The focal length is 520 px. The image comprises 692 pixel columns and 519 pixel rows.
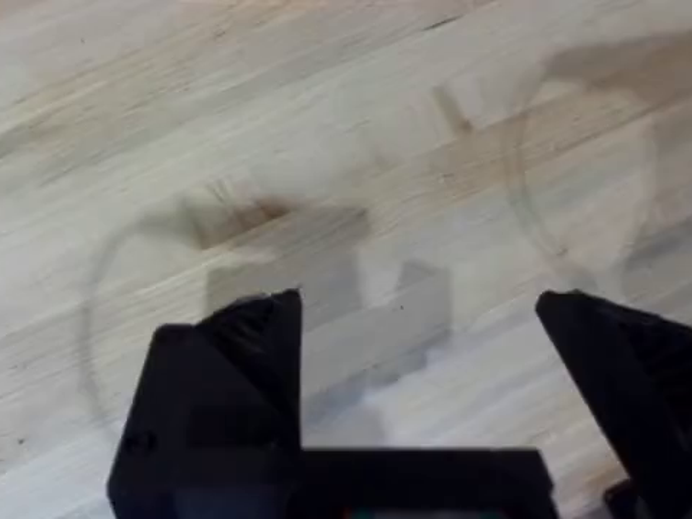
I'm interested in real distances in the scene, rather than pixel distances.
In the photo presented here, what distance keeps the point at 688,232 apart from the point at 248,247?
0.373 meters

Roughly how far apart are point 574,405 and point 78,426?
1.302 feet

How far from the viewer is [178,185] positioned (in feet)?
1.289

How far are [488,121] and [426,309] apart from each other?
0.161 meters

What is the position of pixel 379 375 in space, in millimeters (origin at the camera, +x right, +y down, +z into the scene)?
(27, 93, 422)

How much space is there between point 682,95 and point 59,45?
1.667ft

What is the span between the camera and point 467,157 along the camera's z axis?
1.433 feet

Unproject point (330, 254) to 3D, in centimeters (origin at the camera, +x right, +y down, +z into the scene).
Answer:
(-1.2, -0.4, 41.5)

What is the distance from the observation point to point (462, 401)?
43.5 cm

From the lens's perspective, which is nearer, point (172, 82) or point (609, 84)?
point (172, 82)

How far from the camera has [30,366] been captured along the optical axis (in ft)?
1.218

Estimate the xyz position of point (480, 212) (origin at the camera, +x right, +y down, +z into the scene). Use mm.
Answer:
(109, -38, 439)

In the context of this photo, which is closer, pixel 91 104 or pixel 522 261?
pixel 91 104

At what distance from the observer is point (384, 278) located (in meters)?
0.423

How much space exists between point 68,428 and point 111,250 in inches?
5.42

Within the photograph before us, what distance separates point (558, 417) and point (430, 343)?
0.127 m

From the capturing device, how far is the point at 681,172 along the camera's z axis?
473 millimetres

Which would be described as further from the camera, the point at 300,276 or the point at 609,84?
the point at 609,84

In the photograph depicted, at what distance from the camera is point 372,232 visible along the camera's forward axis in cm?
42.1

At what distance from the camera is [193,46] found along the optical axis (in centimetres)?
39.6

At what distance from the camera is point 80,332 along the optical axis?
1.241 feet
